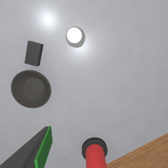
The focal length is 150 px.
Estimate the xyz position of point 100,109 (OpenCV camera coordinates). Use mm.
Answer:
(54, 87, 504)

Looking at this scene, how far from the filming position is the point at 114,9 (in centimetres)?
43.7

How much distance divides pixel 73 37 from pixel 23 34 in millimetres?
211

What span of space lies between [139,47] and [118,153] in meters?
0.373

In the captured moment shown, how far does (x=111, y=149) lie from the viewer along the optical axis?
1.766 ft

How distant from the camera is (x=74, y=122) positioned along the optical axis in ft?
1.682

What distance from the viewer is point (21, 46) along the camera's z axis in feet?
1.498

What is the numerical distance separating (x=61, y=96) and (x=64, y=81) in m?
0.049

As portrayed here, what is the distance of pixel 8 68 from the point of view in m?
0.470

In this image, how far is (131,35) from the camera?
1.483 ft

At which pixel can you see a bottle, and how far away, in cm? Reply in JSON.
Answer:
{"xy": [75, 36], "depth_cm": 31.3}

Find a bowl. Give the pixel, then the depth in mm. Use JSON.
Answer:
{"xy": [31, 89], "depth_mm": 481}

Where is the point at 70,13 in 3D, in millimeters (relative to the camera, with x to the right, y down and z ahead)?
(-39, -197, 438)

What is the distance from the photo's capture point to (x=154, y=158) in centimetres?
148.2

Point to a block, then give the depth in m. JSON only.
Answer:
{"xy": [33, 53], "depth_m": 0.434}

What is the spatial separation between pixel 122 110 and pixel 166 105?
0.490ft

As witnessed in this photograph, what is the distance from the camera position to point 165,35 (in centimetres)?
45.3
